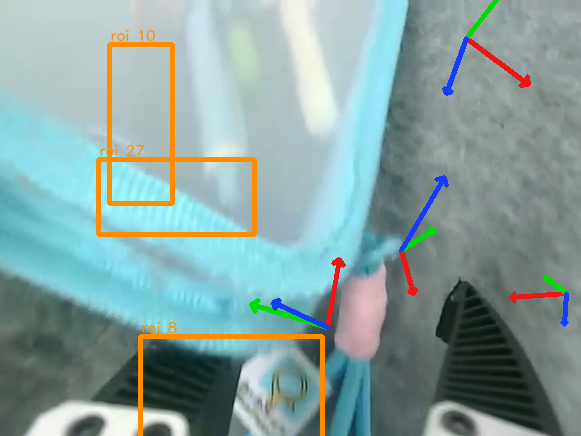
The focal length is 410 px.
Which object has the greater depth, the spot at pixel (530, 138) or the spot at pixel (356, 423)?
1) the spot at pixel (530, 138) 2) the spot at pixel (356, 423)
1) the spot at pixel (530, 138)

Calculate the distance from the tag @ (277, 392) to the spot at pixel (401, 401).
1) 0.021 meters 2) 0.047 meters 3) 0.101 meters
2) 0.047 meters

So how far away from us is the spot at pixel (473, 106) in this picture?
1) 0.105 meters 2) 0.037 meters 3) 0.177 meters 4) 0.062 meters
3) 0.177 meters

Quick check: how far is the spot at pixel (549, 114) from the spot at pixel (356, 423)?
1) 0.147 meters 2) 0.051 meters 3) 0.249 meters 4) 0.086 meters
1) 0.147 meters

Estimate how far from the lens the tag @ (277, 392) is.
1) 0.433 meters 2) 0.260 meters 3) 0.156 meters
3) 0.156 meters

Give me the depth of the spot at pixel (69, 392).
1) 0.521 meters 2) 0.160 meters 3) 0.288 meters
2) 0.160 meters

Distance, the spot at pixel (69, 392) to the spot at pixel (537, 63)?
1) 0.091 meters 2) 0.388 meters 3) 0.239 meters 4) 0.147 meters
3) 0.239 meters

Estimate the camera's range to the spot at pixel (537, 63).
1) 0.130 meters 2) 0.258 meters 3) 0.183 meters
3) 0.183 meters

